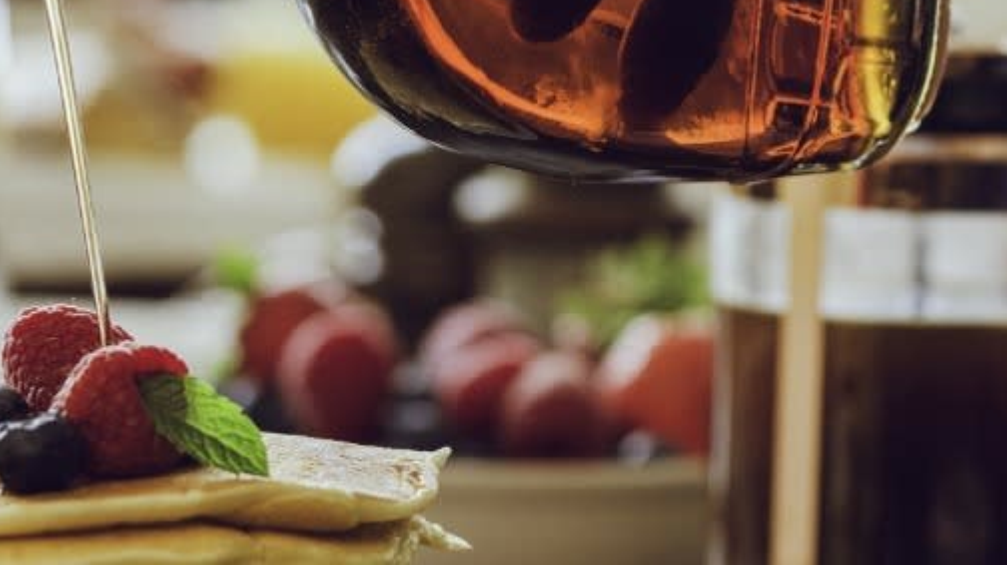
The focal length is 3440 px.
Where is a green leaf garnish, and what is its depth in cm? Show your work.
Position in the image: (204, 424)
Edges: (140, 378), (270, 472)
Size in pixels = √((270 - 140)² + (472 - 378)²) = 160 px
True size ≈ 2.4 cm
Distance from the camera = focal length × true size / size in pixels = 3440 × 2.4 / 160 = 51.6 cm
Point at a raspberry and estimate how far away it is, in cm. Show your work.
Position in the image: (118, 410)
Edges: (110, 346), (126, 476)
Size in pixels = √((126 - 110)² + (476 - 346)²) = 131 px
True size ≈ 2.0 cm
Distance from the camera = focal length × true size / size in pixels = 3440 × 2.0 / 131 = 52.5 cm
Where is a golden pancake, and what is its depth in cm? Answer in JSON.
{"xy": [94, 506], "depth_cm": 50.7}
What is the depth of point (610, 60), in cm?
52.7
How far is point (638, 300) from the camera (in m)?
0.922
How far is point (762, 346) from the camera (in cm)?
65.8
